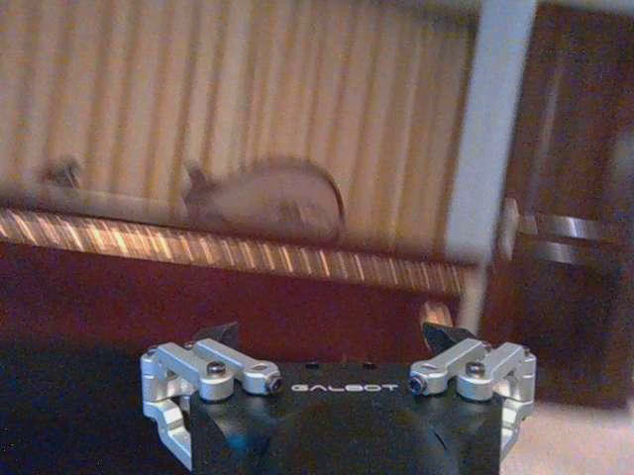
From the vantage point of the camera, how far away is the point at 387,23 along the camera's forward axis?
2260 mm

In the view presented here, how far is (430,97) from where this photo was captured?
2325 mm

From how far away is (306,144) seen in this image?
227.0cm

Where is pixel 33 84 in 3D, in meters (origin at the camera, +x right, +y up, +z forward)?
(-1.474, 0.821, 2.022)

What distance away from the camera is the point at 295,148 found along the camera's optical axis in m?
2.268

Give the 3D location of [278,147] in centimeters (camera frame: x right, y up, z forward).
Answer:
(-19.9, 53.8, 226.1)

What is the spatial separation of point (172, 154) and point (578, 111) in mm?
1980

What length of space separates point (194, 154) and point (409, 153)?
4.161 ft

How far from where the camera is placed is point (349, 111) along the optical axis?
7.494 feet

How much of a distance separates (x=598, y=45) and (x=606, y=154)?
0.464 metres

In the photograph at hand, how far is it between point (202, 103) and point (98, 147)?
614 mm

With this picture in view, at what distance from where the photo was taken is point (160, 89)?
2.123 m

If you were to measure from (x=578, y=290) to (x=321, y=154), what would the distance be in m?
1.464

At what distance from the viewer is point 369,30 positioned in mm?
2258

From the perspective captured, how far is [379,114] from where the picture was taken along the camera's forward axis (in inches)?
91.06

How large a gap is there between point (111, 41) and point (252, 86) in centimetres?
76.7

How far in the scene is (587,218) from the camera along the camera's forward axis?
1.671 meters

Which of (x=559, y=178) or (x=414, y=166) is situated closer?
(x=559, y=178)

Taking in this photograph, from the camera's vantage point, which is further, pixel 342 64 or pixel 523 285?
pixel 342 64

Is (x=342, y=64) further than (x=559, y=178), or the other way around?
(x=342, y=64)

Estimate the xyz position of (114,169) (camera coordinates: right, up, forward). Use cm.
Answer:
(-109.4, 38.9, 212.3)
